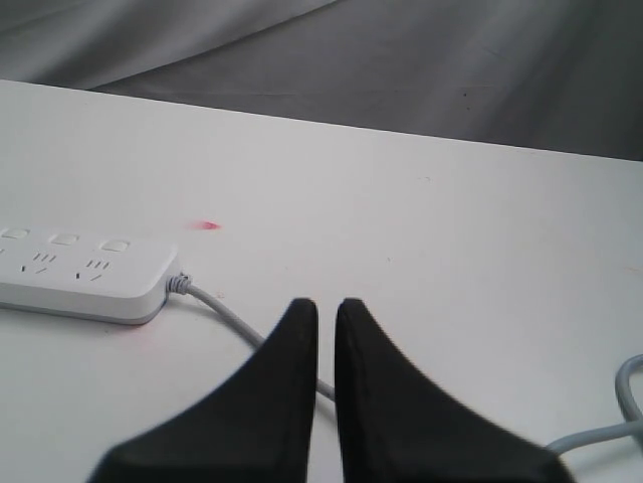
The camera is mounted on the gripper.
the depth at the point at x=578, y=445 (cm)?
It's 30.5 cm away.
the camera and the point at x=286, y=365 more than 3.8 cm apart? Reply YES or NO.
YES.
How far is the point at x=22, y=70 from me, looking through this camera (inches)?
Maybe 50.6 in.
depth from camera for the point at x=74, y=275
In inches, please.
I'd estimate 14.2 in.
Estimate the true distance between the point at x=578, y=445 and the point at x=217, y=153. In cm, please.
My estimate is 46.7 cm.
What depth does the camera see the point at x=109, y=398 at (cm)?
Its depth is about 31.1 cm.
